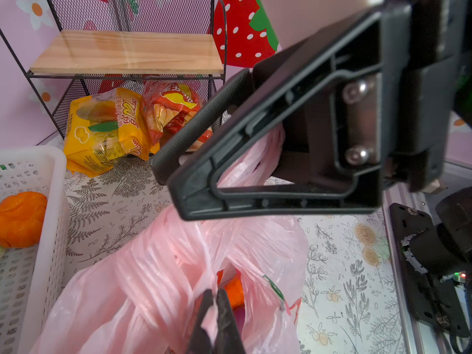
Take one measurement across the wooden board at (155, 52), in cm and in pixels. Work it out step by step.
Physical span ≈ 28.2 cm
Edges: (43, 52), (218, 52)
Span in the image = 218 - 43 = 175 px
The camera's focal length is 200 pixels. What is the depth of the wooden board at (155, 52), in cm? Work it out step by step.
Distance from the camera = focal length · physical span / span in the image = 200 · 28.2 / 175 = 32.2 cm
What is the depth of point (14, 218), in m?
0.260
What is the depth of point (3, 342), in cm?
23.1
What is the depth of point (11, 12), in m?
0.351
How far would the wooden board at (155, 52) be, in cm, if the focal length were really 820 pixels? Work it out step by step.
Distance from the camera = focal length · physical span / span in the image = 820 · 28.2 / 175 = 132.1 cm
